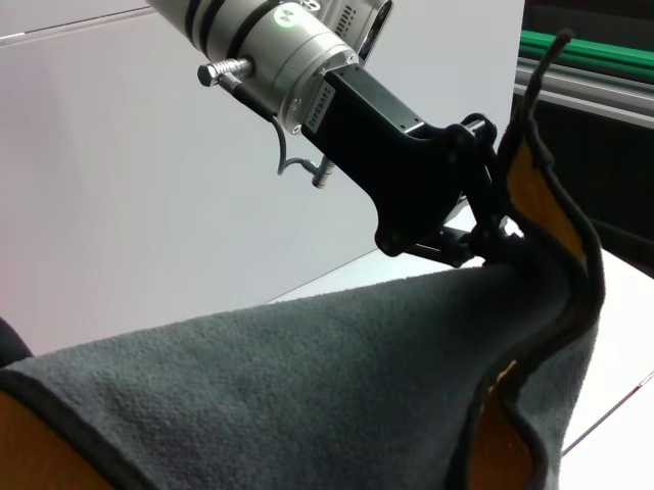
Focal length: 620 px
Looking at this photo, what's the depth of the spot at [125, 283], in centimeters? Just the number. 69
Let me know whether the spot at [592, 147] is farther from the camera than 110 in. no
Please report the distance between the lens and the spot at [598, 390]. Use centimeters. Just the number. 75
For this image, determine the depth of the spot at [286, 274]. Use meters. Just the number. 0.84
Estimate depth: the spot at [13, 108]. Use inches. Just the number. 21
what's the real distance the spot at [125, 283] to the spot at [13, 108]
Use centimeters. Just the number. 22
